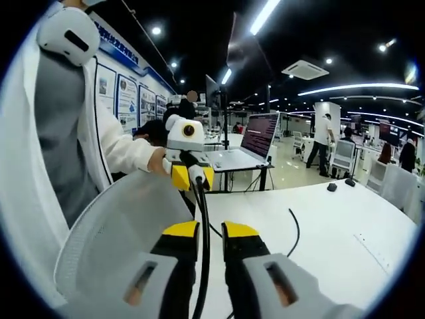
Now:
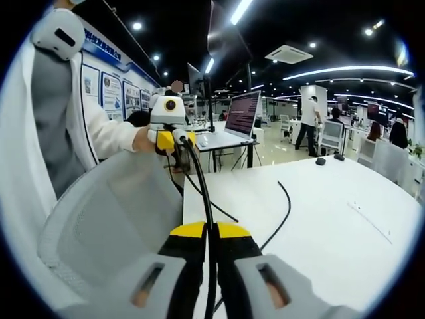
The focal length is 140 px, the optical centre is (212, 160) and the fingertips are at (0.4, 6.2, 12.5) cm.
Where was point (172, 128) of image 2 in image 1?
[189, 160]
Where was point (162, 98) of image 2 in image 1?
[180, 122]
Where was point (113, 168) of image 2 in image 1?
[127, 190]
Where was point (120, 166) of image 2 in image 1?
[134, 188]
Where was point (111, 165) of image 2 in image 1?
[125, 187]
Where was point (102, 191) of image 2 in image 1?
[115, 213]
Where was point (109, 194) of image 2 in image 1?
[122, 217]
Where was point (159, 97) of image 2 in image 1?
[177, 119]
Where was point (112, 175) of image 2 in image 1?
[125, 196]
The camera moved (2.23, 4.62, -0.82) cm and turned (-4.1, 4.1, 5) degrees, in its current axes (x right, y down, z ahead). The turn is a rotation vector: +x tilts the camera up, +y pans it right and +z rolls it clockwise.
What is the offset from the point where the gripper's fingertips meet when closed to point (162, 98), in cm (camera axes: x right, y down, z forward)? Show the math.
Same point in image 1: (180, 122)
Lens distortion: too large to triangulate
Estimated depth ≈ 26.1 cm
Right of the camera ≈ -10.6 cm
Down from the camera ≈ -13.0 cm
Offset = (right, down, depth) - fingertips = (-10.6, -13.0, 26.1) - (0.4, 6.2, 12.5) = (-11.0, -19.2, 13.6) cm
Between the fingers? no
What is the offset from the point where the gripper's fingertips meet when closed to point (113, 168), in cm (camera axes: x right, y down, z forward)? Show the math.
Same point in image 1: (127, 190)
Lens distortion: too large to triangulate
Estimated depth ≈ 25.2 cm
Right of the camera ≈ -21.7 cm
Down from the camera ≈ 1.8 cm
Offset = (right, down, depth) - fingertips = (-21.7, 1.8, 25.2) - (0.4, 6.2, 12.5) = (-22.1, -4.4, 12.7) cm
Between the fingers? no
